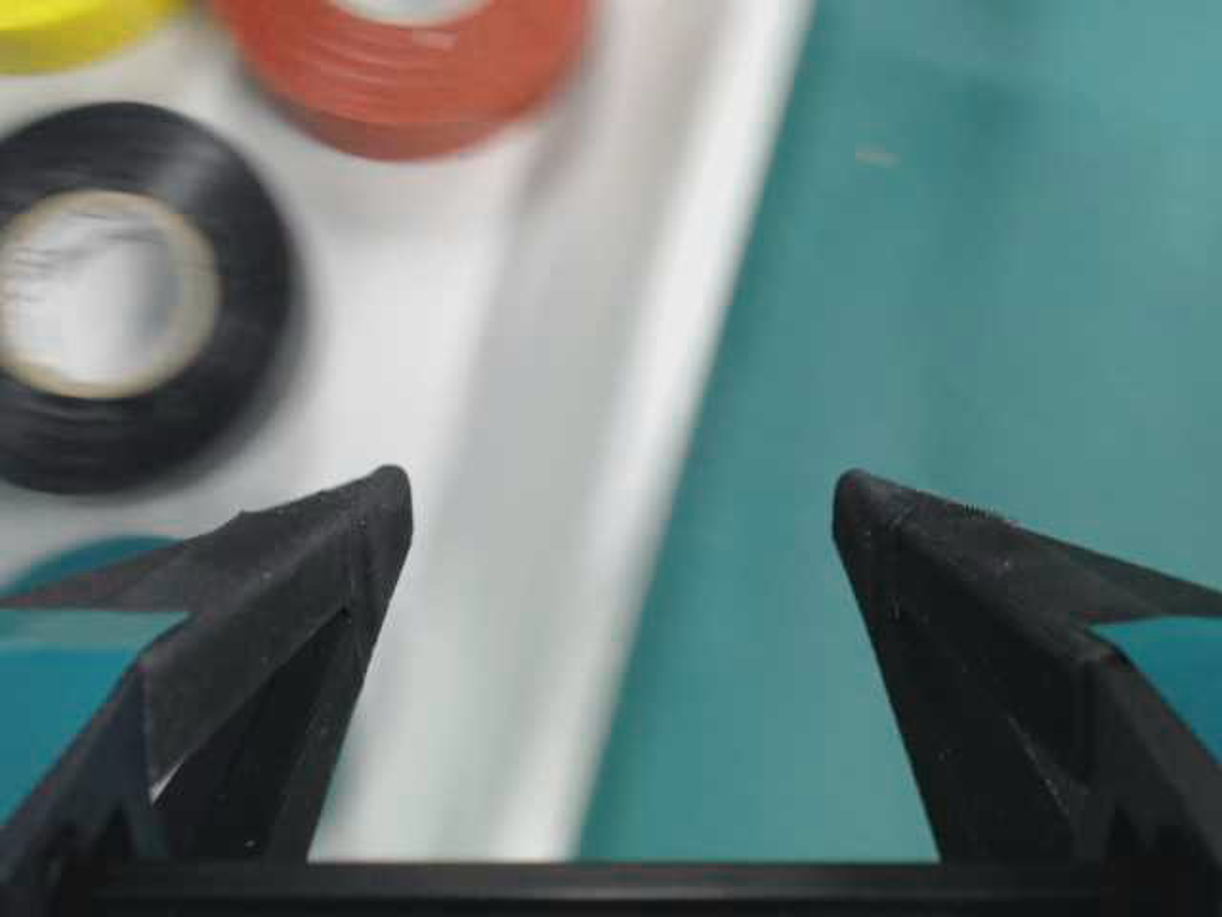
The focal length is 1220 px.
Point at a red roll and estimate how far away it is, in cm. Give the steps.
Pixel: (379, 86)
Edge pixels: (260, 79), (560, 79)
Size in pixels = 560 - 260 = 300 px
Physical size: about 5.5 cm
Distance from the camera = focal length * physical size / size in pixels = 1220 * 5.5 / 300 = 22.4 cm
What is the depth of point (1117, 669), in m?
0.09
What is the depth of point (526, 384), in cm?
23.2
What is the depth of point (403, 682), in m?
0.22
